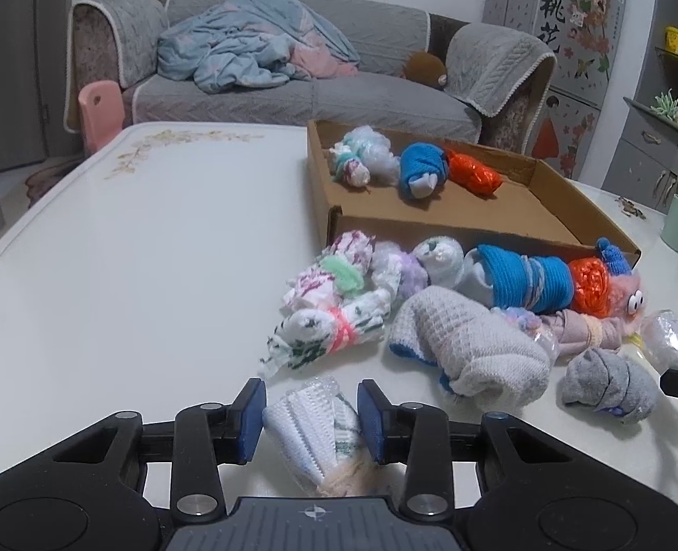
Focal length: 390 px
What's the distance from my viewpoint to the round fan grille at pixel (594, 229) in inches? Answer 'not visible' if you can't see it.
not visible
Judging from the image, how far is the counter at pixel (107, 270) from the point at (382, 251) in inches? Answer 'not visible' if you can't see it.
Around 7.8 in.
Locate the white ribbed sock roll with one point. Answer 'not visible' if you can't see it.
(311, 432)
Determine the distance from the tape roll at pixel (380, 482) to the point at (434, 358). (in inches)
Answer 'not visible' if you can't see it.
not visible
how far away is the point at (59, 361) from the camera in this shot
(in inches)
Around 7.2 in.
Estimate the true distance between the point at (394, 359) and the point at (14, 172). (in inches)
Around 84.1 in.
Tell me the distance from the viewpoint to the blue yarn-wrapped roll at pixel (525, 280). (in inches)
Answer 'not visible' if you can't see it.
Around 9.9 in.
